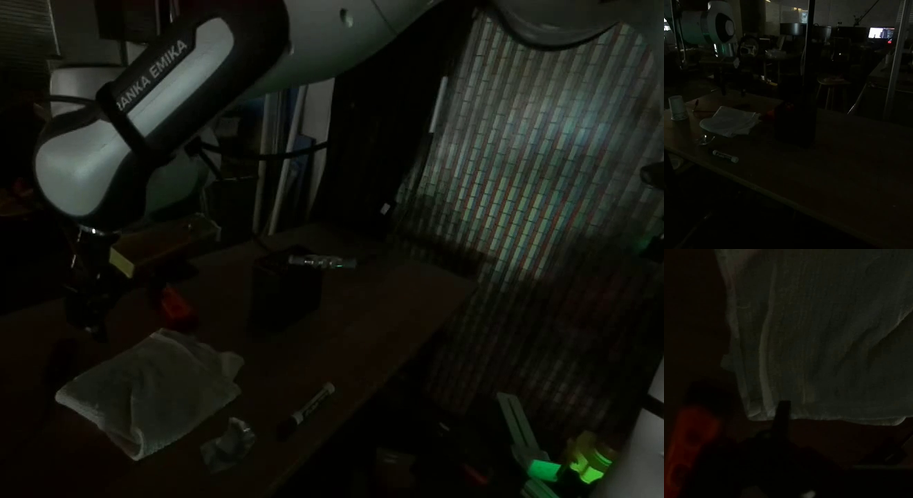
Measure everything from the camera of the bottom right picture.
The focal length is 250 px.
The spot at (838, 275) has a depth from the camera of 0.217 m.
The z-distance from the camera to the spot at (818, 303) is 0.225 m.
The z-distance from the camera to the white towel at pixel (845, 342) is 0.231 m.
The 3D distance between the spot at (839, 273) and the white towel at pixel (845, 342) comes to 0.060 m.
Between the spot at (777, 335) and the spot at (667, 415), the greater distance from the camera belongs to the spot at (667, 415).
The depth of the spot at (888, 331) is 0.225 m.
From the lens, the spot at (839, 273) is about 0.217 m away.
